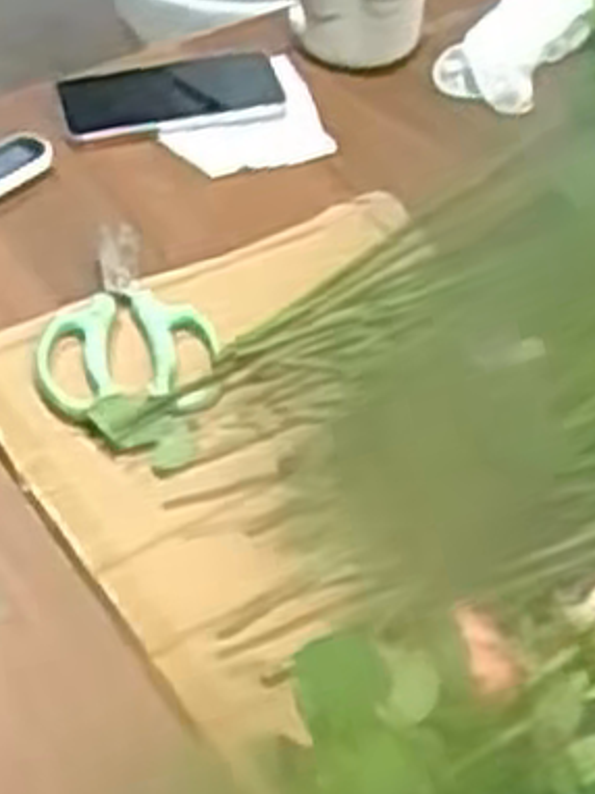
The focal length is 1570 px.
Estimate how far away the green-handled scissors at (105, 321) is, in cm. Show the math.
Opposite edges: (60, 417), (190, 305)
Actual size across the line of sight ~ 9.7 cm
Size in pixels = sqrt((190 - 60)**2 + (417 - 305)**2) = 172 px
Distance from the camera = focal length * actual size / size in pixels = 1570 * 9.7 / 172 = 88.5 cm
